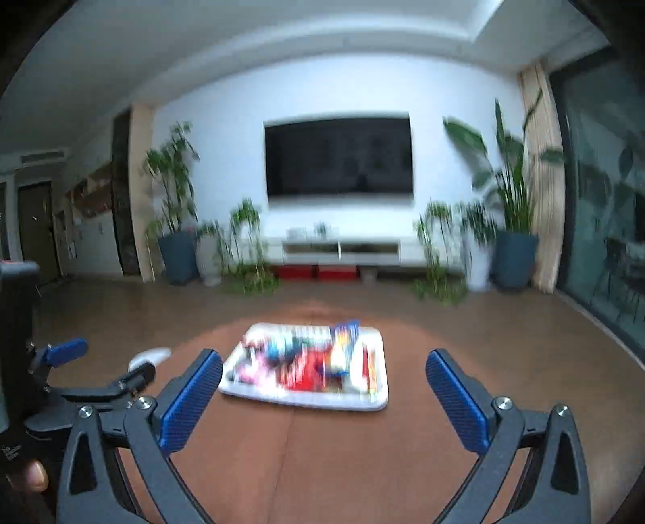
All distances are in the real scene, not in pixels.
[request] How much is the distance from the spot at pixel (414, 115) to the spot at pixel (339, 117)? Tell me briefly.
[reply] Best guess: 2.2ft.
[request] Find which of the spot at pixel (414, 115) and the spot at pixel (232, 242) lies farther from the camera. Answer in a sentence.
[reply] I think the spot at pixel (232, 242).
[request] Given the spot at pixel (402, 241) and the spot at pixel (294, 276), return the one farther from the camera. Tell me briefly.
[reply] the spot at pixel (294, 276)
[request] How much distance separates the camera from the spot at pixel (204, 83)? Answer in a sentence.
[reply] I'd say 6.1ft.
[request] Estimate the camera's range to the spot at pixel (484, 134). Tell me briefly.
[reply] 5.4ft or so.
